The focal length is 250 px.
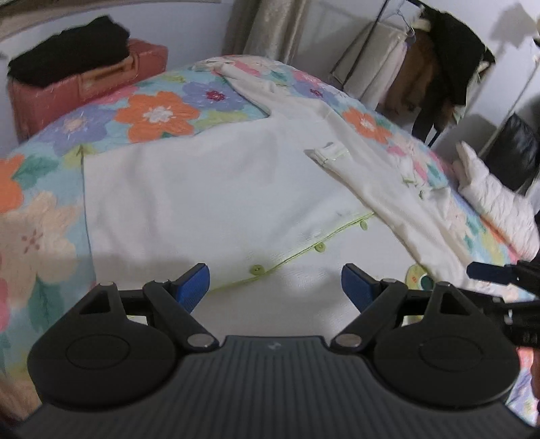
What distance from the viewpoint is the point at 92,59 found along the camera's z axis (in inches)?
14.54

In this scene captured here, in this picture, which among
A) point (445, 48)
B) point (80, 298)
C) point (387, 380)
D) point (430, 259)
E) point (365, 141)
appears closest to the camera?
point (387, 380)

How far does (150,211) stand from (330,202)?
27.6 centimetres

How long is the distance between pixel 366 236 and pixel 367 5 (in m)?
1.32

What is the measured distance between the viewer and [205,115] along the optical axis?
0.46 metres

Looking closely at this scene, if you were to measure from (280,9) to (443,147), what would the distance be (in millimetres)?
1154

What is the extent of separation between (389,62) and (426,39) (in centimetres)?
23.2

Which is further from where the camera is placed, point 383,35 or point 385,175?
point 383,35

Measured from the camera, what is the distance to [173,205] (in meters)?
0.31

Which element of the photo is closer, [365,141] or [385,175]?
[385,175]

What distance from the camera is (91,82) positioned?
0.39m

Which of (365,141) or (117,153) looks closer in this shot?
(117,153)

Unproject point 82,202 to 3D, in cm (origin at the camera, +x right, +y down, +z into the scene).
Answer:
(-25.6, -1.5, 27.0)

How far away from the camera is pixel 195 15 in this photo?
82.8cm

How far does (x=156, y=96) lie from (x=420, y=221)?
23.58 inches

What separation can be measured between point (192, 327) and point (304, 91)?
75.5cm

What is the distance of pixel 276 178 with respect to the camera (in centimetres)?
40.6

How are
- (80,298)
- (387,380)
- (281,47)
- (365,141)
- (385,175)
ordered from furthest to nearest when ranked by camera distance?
(281,47), (365,141), (385,175), (80,298), (387,380)

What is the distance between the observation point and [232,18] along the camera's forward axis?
1038 millimetres

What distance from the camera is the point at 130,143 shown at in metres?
0.35

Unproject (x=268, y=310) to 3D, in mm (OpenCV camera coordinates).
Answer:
(-4, 109, 271)

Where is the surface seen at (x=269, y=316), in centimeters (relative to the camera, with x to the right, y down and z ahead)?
(-0.3, 11.4, 26.7)

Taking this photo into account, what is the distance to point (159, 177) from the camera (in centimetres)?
33.3
